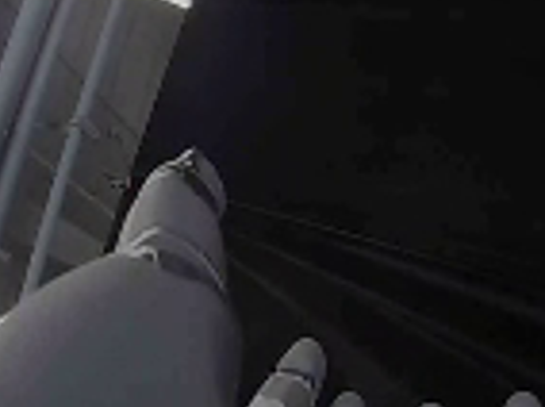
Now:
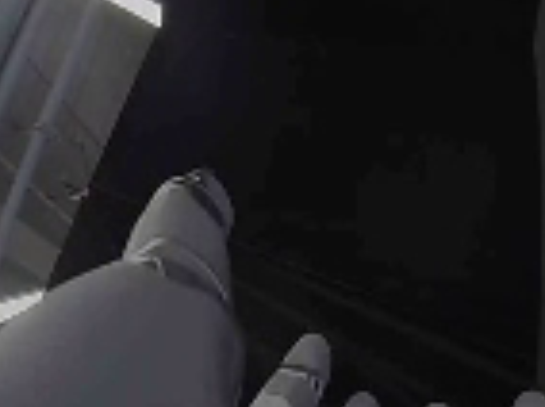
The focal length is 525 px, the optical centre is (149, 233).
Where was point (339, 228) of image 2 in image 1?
[387, 191]
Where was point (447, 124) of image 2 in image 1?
[490, 74]
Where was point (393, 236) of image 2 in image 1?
[443, 194]
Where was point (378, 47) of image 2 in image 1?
[413, 3]
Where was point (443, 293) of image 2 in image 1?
[498, 248]
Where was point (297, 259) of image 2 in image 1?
[346, 227]
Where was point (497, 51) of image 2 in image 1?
out of view
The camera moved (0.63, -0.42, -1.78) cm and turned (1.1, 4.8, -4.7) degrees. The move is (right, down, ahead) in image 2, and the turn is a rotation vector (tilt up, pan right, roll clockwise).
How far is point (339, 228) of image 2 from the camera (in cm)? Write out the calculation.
Same point in image 1: (387, 191)
Lens distortion: too large to triangulate
Estimated depth ≈ 125.4 cm
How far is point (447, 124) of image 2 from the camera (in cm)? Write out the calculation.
Same point in image 1: (490, 74)
Lens distortion: too large to triangulate
Estimated depth ≈ 114.2 cm
